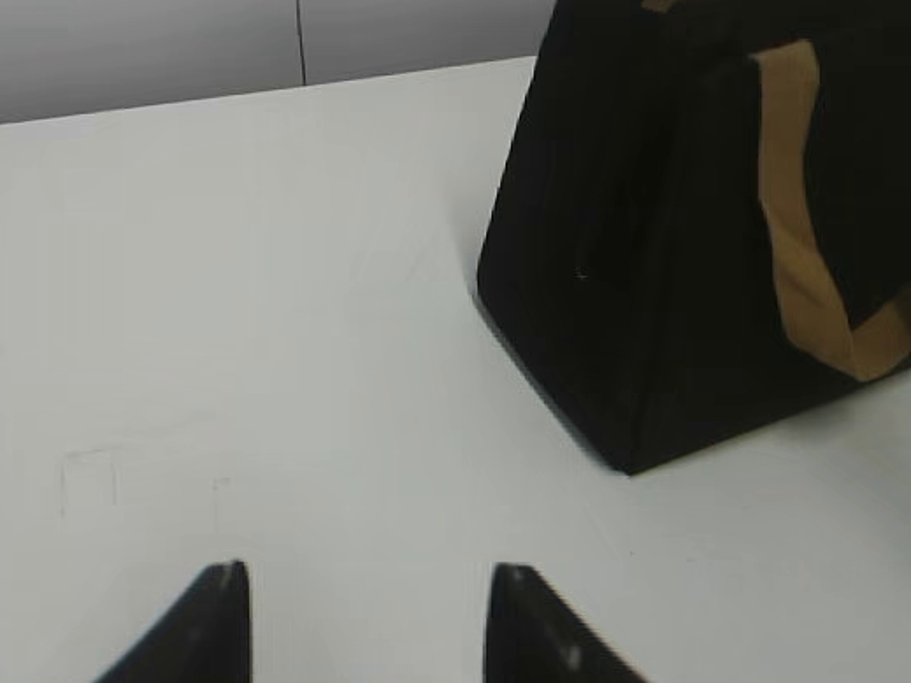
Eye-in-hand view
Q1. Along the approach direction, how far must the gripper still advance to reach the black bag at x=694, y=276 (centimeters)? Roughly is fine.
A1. 26 cm

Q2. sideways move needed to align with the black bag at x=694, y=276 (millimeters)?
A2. right 139 mm

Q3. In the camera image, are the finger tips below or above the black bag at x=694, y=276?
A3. below

